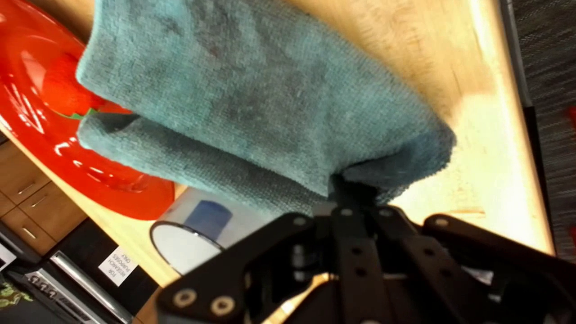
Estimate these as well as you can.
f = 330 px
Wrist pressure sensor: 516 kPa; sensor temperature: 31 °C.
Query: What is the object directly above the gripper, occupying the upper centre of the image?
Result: A teal cloth towel
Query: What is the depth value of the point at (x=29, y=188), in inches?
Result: ~90.2 inches
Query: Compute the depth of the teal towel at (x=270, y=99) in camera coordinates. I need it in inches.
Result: ~6.9 inches
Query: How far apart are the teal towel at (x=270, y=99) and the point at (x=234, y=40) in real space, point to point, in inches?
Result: ~1.4 inches
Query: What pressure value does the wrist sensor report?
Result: 516 kPa
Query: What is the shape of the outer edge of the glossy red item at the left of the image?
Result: Its visible outer edge is rounded.
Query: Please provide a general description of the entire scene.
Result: A dark gripper reaches in from the bottom of the image and is positioned at a teal towel on a light wooden surface. A glossy red dish and a white cup lie to the left of the towel. Wooden drawer fronts and a dark appliance are visible in the lower-left background.
